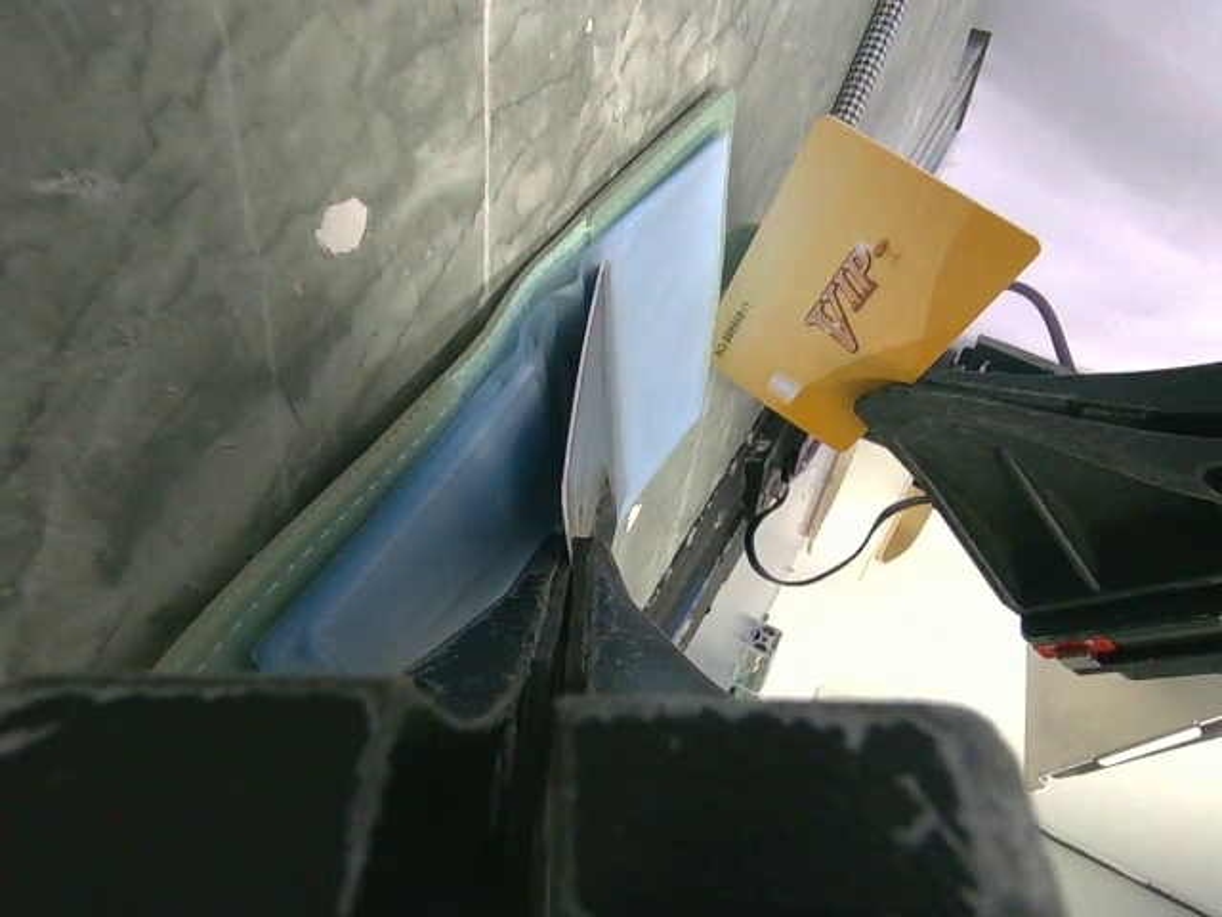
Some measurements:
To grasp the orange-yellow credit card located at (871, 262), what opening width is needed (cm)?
5.3
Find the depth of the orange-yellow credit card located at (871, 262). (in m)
0.171
